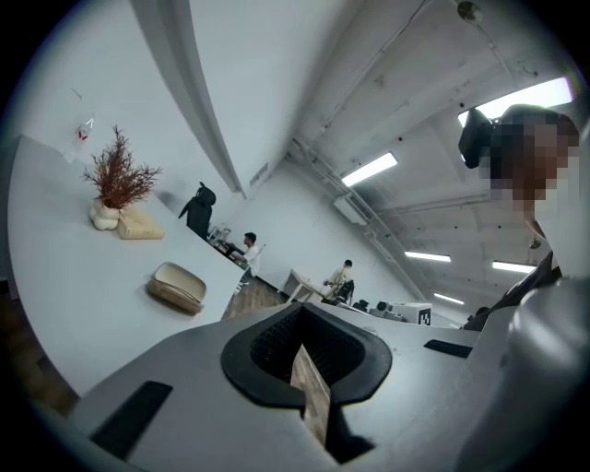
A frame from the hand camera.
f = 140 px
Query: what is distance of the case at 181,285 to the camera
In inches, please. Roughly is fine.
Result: Approx. 13 inches.
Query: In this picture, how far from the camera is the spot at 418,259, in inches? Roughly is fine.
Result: Approx. 144 inches.
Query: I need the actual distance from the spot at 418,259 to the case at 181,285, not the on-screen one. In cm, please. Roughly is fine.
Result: Approx. 539 centimetres.
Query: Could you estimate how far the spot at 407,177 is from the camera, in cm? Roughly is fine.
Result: Approx. 207 centimetres.
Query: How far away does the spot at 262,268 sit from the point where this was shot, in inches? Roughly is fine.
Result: Approx. 128 inches.
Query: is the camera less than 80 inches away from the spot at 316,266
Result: No.
